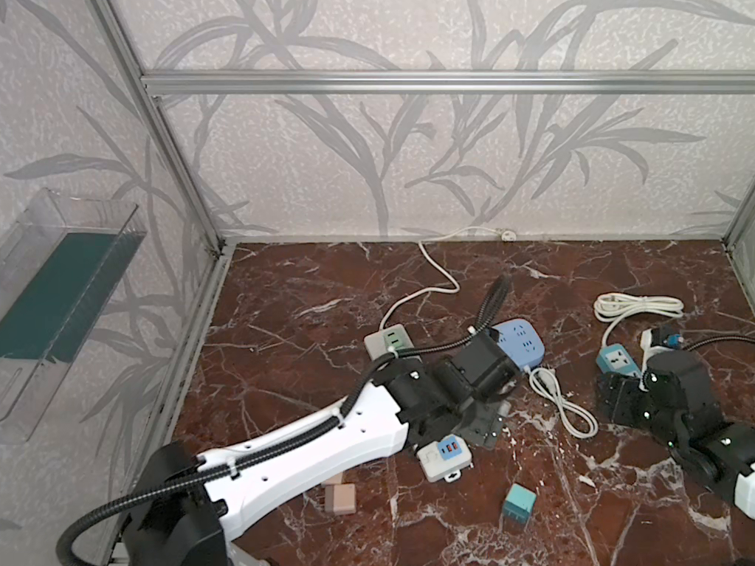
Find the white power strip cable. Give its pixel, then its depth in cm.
(429, 292), 115.0 cm
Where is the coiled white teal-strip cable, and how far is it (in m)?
(611, 307), 1.099 m
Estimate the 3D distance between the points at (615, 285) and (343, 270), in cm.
59.4
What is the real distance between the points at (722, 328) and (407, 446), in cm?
80.9
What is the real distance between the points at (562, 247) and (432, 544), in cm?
69.4
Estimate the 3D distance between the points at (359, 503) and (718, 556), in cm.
56.0
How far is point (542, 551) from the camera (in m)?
0.827
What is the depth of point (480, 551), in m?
0.827
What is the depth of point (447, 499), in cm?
87.7
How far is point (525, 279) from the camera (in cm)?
118.2
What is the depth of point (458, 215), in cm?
125.0
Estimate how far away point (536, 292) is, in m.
1.158
